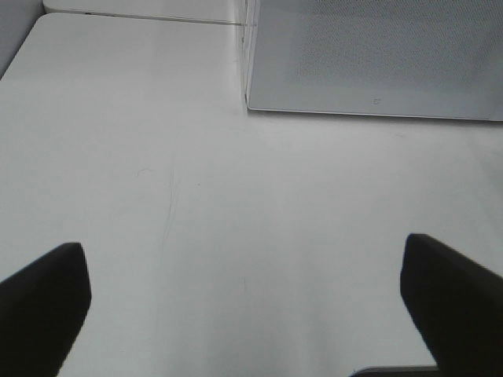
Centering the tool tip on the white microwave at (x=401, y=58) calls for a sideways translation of 19.0 cm right.
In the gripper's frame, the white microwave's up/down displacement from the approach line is 3.2 cm up.
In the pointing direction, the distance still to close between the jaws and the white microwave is 39.1 cm.
